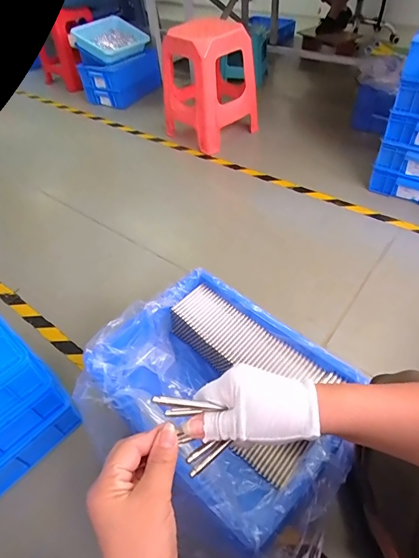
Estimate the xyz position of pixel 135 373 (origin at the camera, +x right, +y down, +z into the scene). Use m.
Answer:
(-0.150, 0.192, 0.723)

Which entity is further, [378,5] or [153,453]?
[378,5]

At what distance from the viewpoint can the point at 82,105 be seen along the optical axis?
2257 millimetres

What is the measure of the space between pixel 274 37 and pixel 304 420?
2541 millimetres

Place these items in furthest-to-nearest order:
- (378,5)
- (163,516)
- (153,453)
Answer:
(378,5) > (153,453) > (163,516)

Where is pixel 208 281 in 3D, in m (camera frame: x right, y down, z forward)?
(-0.002, 0.005, 0.753)

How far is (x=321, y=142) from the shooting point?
160.4 cm

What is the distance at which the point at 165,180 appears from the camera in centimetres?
164.5

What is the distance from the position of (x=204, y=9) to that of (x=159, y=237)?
1.382 metres

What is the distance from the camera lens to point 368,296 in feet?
3.856

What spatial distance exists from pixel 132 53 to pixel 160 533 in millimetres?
2117

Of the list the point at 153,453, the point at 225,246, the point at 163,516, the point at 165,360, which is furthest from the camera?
the point at 225,246

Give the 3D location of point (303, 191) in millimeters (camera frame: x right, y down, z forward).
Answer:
(372, -347, 1413)

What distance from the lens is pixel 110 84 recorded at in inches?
74.44

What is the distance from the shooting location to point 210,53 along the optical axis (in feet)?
4.391

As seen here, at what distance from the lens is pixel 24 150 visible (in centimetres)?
168.8

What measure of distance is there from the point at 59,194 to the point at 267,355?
1366 mm

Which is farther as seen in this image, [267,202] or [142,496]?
[267,202]

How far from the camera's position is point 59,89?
2210 mm

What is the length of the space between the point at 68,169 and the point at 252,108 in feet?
2.907

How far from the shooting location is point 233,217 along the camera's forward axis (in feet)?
5.166

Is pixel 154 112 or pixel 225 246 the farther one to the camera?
pixel 154 112

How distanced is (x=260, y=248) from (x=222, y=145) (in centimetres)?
55.9
